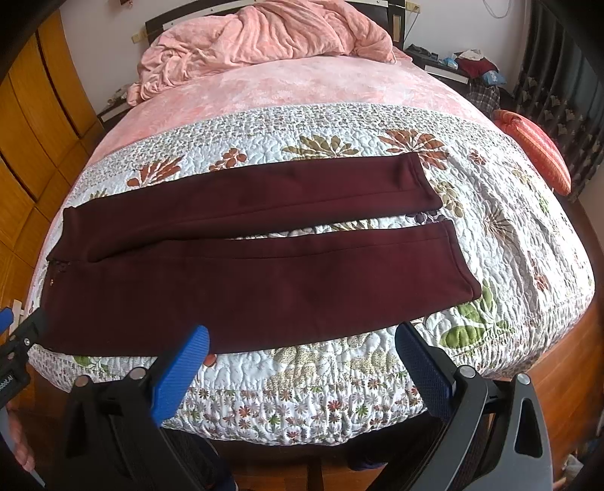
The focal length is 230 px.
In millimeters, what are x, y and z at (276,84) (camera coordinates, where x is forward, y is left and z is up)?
(661, 90, 625)

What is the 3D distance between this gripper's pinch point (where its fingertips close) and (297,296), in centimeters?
15.3

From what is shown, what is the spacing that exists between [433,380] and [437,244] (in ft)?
0.933

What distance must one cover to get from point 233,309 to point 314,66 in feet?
3.517

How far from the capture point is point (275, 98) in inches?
23.16

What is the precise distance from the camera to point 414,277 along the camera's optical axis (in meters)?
0.281

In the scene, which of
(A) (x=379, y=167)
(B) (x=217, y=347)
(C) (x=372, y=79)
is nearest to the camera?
(B) (x=217, y=347)

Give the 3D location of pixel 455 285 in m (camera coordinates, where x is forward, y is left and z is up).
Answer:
(0.266, -0.211, -0.038)

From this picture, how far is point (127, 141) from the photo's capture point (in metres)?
0.570

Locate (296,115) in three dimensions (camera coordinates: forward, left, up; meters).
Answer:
(0.508, 0.015, 0.362)

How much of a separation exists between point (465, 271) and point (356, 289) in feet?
0.560

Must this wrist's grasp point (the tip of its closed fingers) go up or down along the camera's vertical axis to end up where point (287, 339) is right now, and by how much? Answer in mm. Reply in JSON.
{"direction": "down", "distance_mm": 58}

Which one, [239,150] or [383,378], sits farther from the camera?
[239,150]

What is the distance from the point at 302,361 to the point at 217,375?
105mm

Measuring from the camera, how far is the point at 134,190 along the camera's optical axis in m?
0.393

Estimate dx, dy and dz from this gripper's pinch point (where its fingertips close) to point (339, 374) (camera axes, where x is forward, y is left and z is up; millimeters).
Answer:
(104, -41, -93)

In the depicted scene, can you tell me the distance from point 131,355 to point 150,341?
0.044 m

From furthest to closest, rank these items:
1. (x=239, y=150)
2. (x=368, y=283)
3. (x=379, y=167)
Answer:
(x=239, y=150) > (x=379, y=167) > (x=368, y=283)

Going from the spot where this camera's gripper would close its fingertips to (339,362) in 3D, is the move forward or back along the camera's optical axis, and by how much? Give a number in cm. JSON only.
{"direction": "forward", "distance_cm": 11.4}

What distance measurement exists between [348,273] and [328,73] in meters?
0.877

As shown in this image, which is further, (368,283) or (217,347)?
(368,283)

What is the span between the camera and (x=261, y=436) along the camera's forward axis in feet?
0.672

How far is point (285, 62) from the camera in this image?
84.7cm

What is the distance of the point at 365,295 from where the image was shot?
27.6cm

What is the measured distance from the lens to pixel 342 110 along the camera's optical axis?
1.703 feet

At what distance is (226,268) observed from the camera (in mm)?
304

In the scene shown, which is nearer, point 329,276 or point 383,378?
point 383,378
